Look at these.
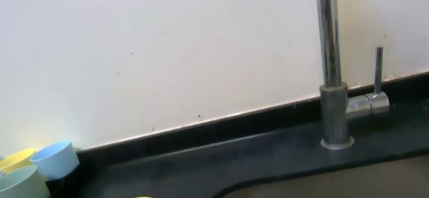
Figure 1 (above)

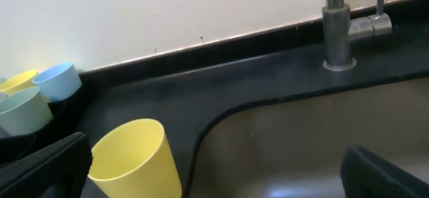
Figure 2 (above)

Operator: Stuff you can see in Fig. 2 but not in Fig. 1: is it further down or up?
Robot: down
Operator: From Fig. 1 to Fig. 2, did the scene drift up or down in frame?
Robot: up
